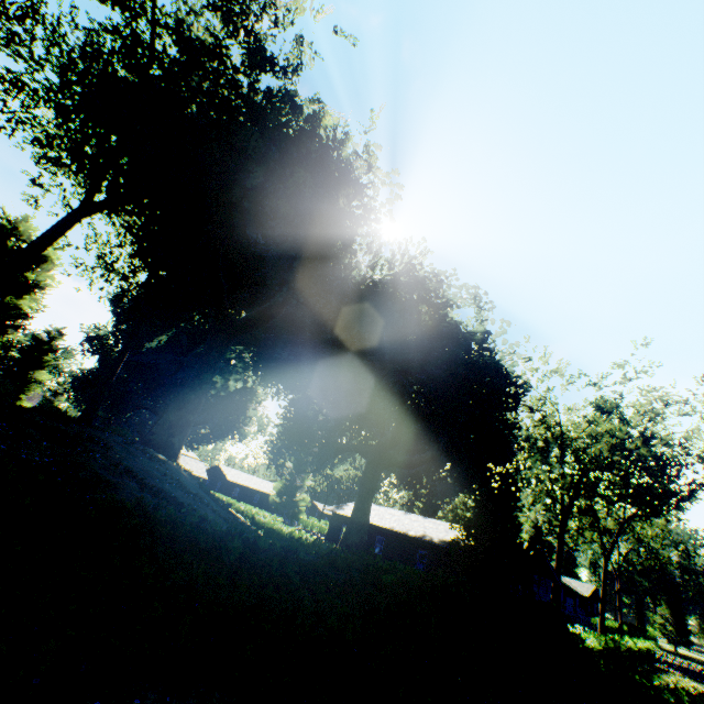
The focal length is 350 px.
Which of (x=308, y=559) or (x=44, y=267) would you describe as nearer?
(x=308, y=559)

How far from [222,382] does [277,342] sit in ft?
41.5

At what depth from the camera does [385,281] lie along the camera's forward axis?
963 inches

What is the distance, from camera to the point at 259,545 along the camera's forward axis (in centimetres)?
620

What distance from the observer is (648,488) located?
3234 cm

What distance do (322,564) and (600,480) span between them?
3950 cm

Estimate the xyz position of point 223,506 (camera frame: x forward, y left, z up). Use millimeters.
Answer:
(19422, 7071, -8527)

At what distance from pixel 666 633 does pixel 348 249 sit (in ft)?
335

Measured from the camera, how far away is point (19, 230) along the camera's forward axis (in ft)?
132

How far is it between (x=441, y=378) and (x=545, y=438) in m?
12.7

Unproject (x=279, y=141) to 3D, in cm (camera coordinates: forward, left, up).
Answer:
(1727, 353, 1033)

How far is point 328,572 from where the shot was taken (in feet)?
22.2

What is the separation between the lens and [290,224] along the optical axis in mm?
22234

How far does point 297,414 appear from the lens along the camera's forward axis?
112 feet

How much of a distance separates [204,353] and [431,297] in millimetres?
17664

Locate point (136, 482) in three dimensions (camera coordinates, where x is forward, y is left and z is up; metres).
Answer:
(11.95, 7.30, -4.43)

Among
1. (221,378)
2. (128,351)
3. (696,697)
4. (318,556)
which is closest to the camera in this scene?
(318,556)

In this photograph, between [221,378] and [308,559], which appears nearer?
[308,559]

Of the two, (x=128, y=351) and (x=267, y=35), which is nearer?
(x=267, y=35)

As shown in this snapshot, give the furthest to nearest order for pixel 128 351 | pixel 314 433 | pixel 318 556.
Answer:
pixel 314 433 > pixel 128 351 > pixel 318 556

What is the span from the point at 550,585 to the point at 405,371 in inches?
1066

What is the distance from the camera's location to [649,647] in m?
35.0

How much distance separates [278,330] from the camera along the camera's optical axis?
29781mm
